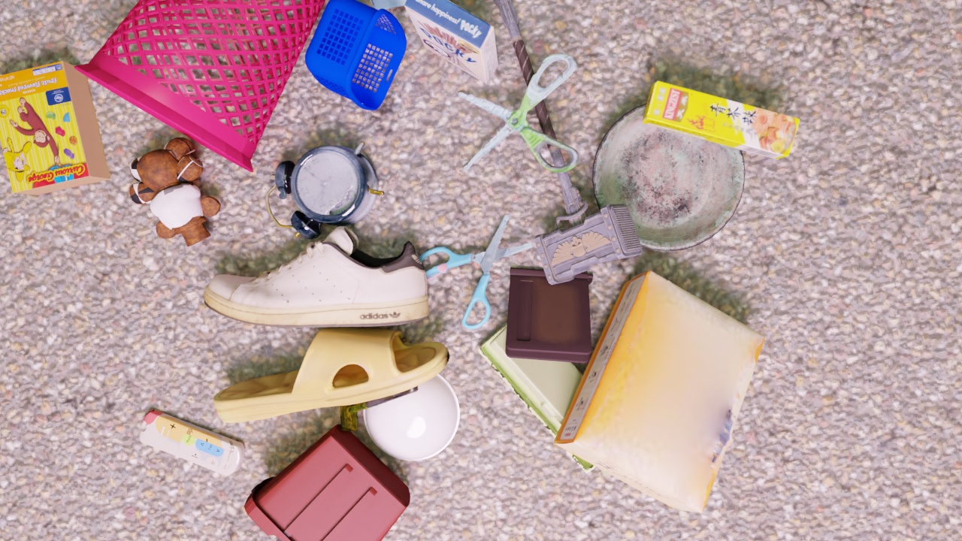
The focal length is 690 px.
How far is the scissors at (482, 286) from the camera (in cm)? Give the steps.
Opposite edges: (426, 276), (509, 217)
Real span parallel to the image plane ≈ 11.1 cm
Apparent span = √((509 - 426)² + (276 - 217)²) = 102 px
Depth = focal length · real span / apparent span = 690 · 11.1 / 102 = 75.1 cm
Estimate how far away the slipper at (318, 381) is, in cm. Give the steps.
Opposite edges: (213, 397), (449, 358)
Real span parallel to the image plane ≈ 25.5 cm
Apparent span = √((449 - 213)² + (397 - 358)²) = 239 px
Depth = focal length · real span / apparent span = 690 · 25.5 / 239 = 73.6 cm
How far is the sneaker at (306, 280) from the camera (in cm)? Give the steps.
Opposite edges: (206, 286), (427, 280)
Real span parallel to the image plane ≈ 23.6 cm
Apparent span = √((427 - 206)² + (286 - 280)²) = 221 px
Depth = focal length · real span / apparent span = 690 · 23.6 / 221 = 73.7 cm
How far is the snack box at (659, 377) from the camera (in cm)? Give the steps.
Opposite edges: (707, 302), (624, 483)
Real span parallel to the image plane ≈ 19.9 cm
Apparent span = √((707 - 624)² + (483 - 302)²) = 199 px
Depth = focal length · real span / apparent span = 690 · 19.9 / 199 = 69.0 cm
